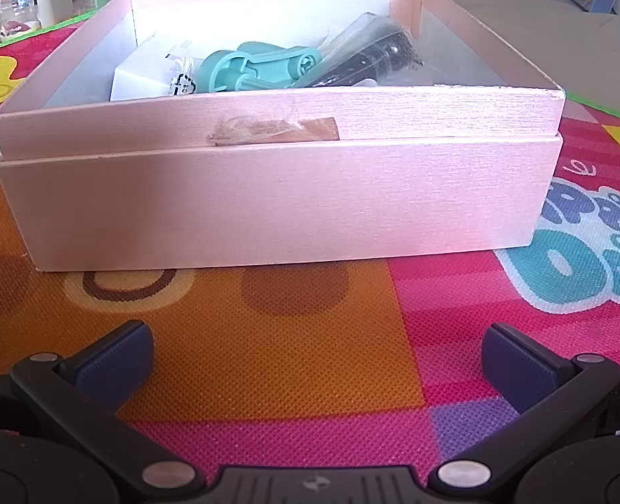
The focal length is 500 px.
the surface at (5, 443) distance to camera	2.2 in
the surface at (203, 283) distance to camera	7.1 in
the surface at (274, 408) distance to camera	5.6 in
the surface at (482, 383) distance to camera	5.8 in
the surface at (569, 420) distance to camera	2.6 in
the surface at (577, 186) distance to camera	9.5 in
